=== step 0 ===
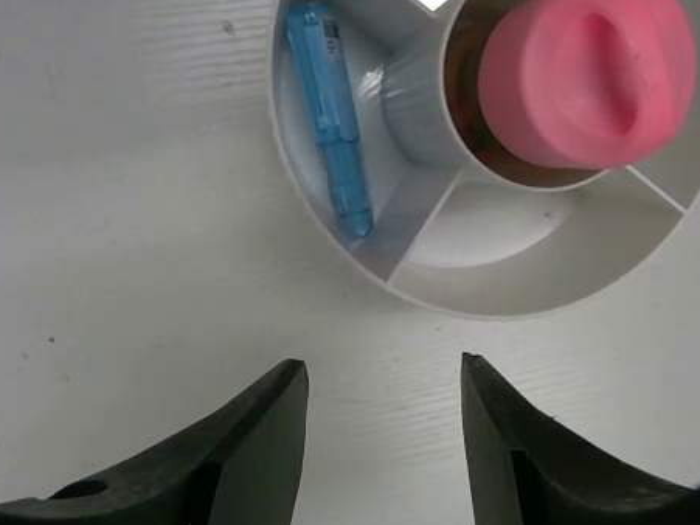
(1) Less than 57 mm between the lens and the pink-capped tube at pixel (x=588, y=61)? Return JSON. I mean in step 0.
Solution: {"answer": false}
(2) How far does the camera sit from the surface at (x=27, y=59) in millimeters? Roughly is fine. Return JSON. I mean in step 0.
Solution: {"answer_mm": 253}
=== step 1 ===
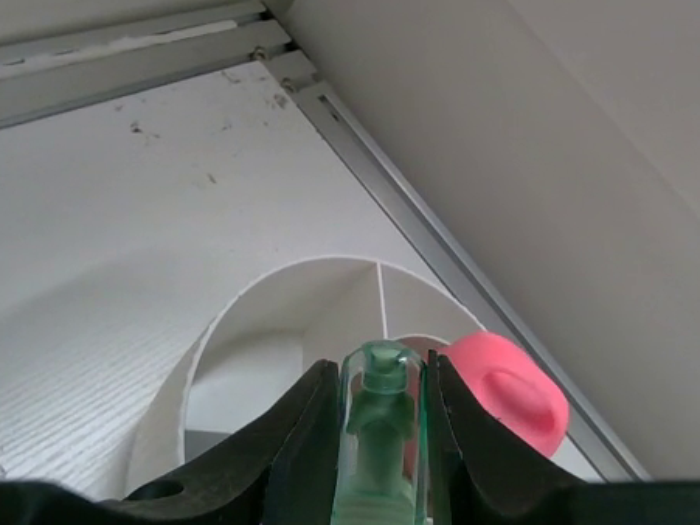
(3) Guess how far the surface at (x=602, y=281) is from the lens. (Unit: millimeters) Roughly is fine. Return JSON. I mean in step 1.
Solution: {"answer_mm": 416}
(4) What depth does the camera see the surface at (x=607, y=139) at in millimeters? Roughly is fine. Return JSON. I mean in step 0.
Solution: {"answer_mm": 125}
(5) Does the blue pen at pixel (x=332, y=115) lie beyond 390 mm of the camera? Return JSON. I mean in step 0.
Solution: {"answer": false}
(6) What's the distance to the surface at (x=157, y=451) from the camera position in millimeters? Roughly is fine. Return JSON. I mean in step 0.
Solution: {"answer_mm": 92}
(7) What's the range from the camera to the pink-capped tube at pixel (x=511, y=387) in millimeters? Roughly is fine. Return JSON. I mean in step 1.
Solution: {"answer_mm": 162}
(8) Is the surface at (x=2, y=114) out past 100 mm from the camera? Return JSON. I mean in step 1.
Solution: {"answer": true}
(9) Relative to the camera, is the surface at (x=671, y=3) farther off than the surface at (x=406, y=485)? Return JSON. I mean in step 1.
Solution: {"answer": true}
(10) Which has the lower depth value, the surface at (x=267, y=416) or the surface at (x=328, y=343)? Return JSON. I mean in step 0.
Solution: {"answer": "surface at (x=267, y=416)"}
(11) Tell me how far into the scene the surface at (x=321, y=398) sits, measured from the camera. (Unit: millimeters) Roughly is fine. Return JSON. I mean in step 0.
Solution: {"answer_mm": 295}
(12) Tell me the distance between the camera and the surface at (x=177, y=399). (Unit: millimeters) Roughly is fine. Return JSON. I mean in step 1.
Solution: {"answer_mm": 189}
